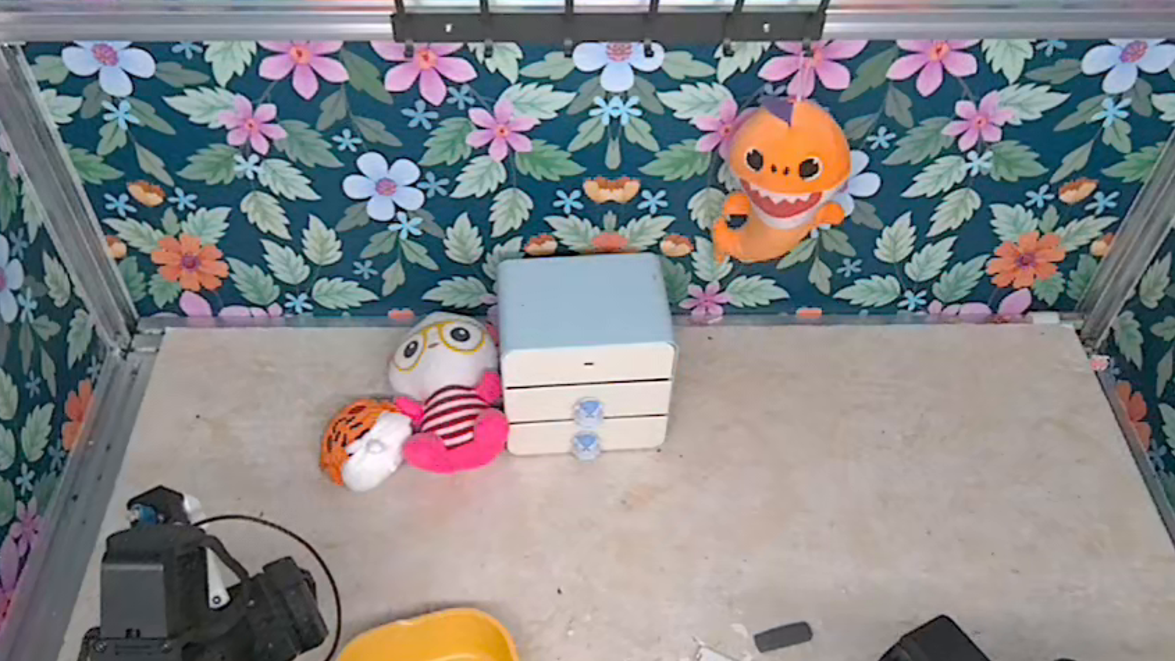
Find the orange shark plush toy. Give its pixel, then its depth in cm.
(790, 157), 98.2 cm
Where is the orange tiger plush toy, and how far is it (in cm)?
(365, 443), 103.5 cm
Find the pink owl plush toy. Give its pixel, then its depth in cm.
(448, 373), 108.5 cm
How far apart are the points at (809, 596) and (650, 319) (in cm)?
31.6
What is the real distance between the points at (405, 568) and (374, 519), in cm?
6.8
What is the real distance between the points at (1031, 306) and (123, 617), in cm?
109.9
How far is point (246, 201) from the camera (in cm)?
113.8
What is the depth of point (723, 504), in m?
1.069
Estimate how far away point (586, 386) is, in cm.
101.4
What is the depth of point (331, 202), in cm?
113.4
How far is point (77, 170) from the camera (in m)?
1.101
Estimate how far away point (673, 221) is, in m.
1.166
